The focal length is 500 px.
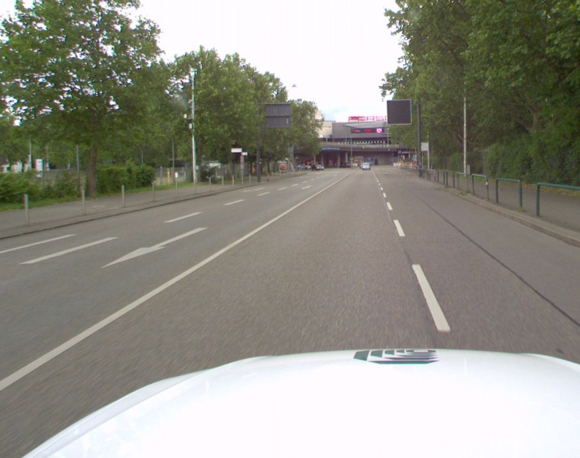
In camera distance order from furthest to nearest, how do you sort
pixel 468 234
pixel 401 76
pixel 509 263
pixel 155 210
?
pixel 401 76 > pixel 155 210 > pixel 468 234 > pixel 509 263

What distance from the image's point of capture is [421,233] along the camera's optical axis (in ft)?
34.7

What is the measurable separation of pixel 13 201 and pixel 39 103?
4.32 m

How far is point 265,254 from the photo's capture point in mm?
9056

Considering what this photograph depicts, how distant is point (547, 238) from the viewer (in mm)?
9234

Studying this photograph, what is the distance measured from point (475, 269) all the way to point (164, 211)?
15236mm

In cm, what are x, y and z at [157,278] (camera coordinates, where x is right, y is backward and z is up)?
(-174, -769, -64)

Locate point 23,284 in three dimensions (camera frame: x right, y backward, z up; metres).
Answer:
(-3.53, -7.98, -0.68)

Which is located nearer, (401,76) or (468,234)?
(468,234)

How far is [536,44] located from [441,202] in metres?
7.53

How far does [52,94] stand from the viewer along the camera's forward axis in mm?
23644

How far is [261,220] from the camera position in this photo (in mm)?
14690

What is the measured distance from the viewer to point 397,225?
12063mm

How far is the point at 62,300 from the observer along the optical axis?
267 inches

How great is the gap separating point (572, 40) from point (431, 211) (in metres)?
6.77

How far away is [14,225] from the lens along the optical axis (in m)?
17.0

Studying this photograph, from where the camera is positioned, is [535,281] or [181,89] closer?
[535,281]

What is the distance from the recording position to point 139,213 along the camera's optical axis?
20.6m

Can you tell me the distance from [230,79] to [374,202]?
2712cm

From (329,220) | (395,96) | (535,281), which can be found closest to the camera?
(535,281)

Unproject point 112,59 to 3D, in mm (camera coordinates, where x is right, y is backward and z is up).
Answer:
(-8348, -25791, 8236)

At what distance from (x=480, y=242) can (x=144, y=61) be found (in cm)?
2108

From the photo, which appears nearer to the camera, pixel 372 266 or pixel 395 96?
pixel 372 266
